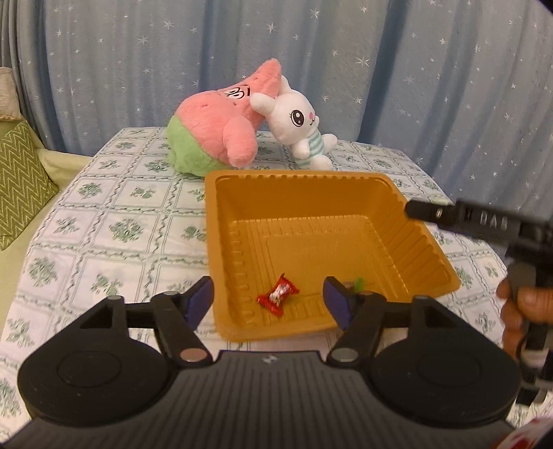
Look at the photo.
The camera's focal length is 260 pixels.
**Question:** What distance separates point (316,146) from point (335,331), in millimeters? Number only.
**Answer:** 325

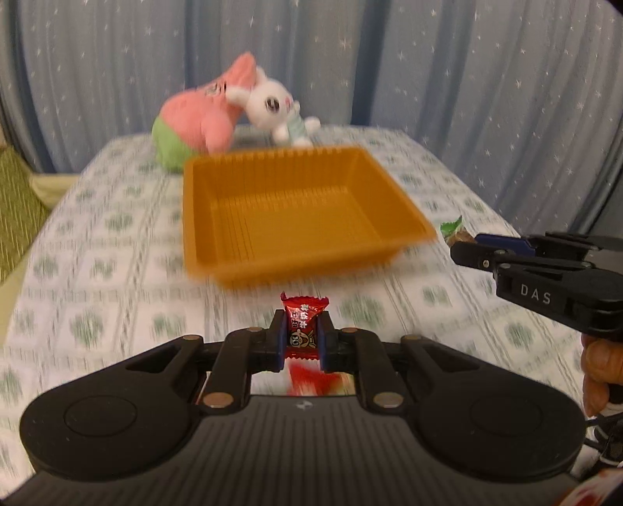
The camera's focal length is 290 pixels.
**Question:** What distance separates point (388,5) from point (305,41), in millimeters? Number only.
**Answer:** 259

